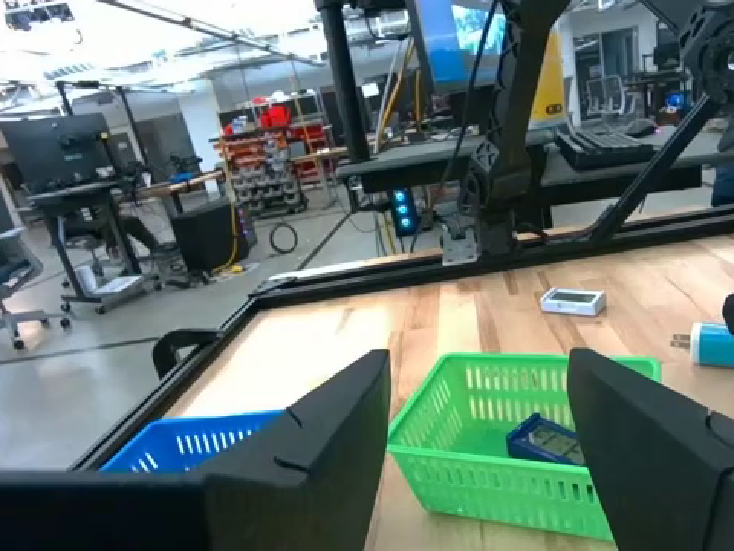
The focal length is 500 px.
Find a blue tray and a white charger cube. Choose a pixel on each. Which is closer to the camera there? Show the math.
Blue tray: at (176, 443), depth ~ 34.9 cm
White charger cube: at (563, 300), depth ~ 53.8 cm
Compare the depths: 34.9 < 53.8
Closer to the camera: blue tray
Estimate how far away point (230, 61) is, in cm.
442.4
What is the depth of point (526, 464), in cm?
25.0
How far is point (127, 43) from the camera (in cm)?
417.8
